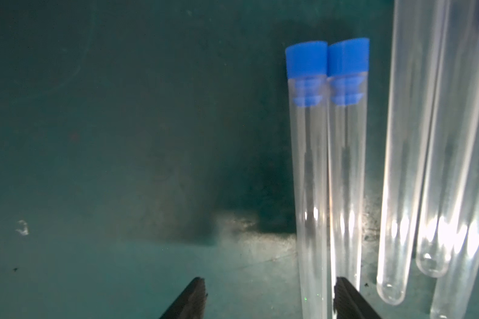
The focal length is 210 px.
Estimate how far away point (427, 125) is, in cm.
8.7
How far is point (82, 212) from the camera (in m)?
0.104
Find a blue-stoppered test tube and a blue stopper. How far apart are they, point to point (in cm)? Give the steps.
Blue-stoppered test tube: at (305, 55), depth ≈ 7.7 cm
Blue stopper: at (348, 54), depth ≈ 7.4 cm
Difference across the image ≈ 1.5 cm
Depth difference = 7.7 − 7.4 = 0.3 cm
Straight-line distance = √(difference across the image² + depth difference²) = √(1.5² + 0.3²) = 1.5 cm
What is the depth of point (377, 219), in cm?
10.2
